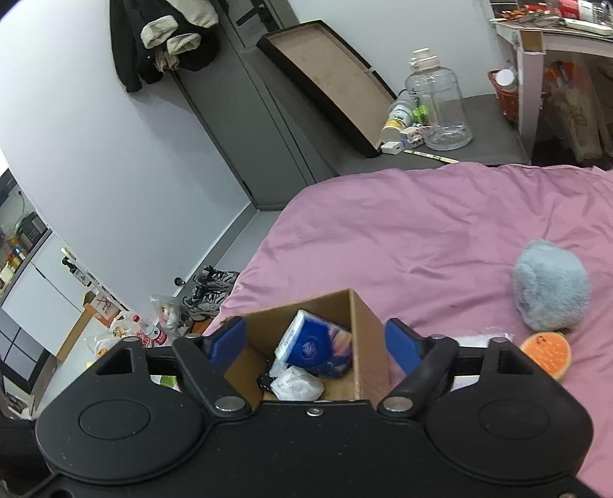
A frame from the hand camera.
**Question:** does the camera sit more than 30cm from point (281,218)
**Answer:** yes

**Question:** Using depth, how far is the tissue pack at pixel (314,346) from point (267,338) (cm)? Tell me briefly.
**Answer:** roughly 7.6cm

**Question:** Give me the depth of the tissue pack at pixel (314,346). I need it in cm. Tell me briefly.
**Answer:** Around 25.4cm.

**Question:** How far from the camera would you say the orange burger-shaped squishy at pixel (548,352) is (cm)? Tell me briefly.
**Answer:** That's 17.2cm.

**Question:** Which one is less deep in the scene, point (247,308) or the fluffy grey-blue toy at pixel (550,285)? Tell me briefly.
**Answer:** The fluffy grey-blue toy at pixel (550,285) is in front.

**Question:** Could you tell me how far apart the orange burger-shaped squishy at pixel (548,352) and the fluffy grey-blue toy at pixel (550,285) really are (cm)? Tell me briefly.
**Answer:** ~5.8cm

